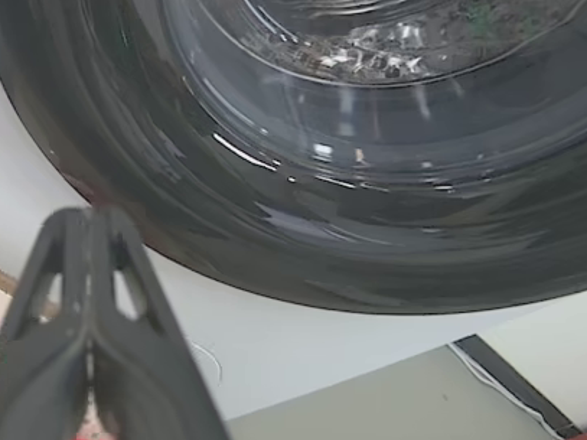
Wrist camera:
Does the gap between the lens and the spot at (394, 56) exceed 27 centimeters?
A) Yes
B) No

A

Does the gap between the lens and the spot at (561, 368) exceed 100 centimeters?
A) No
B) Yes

B

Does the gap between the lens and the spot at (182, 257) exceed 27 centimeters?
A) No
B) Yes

B

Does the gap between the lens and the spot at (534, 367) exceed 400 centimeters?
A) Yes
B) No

B

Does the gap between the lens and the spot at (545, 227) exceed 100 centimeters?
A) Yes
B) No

B

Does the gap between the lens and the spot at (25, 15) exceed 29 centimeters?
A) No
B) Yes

B

